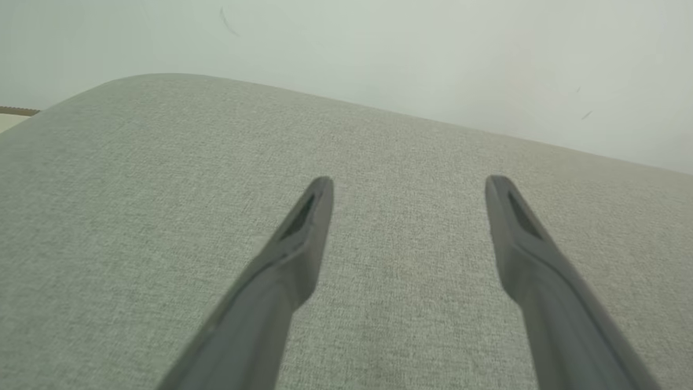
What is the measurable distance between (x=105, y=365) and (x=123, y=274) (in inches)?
1.83

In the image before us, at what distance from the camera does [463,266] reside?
22.8 cm

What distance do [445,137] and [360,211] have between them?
158 millimetres

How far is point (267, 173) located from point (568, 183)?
259 mm

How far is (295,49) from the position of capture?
558 mm

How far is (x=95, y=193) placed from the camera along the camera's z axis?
0.839 feet

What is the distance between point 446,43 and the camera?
519 millimetres

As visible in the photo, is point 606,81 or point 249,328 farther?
point 606,81

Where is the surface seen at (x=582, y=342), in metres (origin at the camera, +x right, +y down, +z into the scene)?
(0.038, 0.024, 0.059)

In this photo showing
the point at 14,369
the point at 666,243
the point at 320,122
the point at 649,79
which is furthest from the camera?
the point at 649,79

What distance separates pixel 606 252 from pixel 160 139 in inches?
13.33

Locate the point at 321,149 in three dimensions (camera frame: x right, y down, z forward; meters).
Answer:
(-0.020, -0.037, 0.318)

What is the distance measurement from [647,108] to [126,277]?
0.674 meters

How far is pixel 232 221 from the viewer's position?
0.244 meters

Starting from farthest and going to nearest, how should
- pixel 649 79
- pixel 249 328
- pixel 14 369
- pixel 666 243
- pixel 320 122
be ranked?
pixel 649 79 → pixel 320 122 → pixel 666 243 → pixel 14 369 → pixel 249 328

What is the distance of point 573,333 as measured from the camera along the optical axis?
6.1 centimetres

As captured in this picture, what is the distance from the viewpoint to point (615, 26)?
18.35 inches

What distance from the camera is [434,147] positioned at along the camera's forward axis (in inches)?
13.67

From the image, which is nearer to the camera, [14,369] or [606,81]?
[14,369]

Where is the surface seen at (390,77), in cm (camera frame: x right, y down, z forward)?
(6.4, -17.6, 55.9)

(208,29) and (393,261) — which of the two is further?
(208,29)

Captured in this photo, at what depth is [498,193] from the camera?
9.0 cm

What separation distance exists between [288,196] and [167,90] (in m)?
0.214
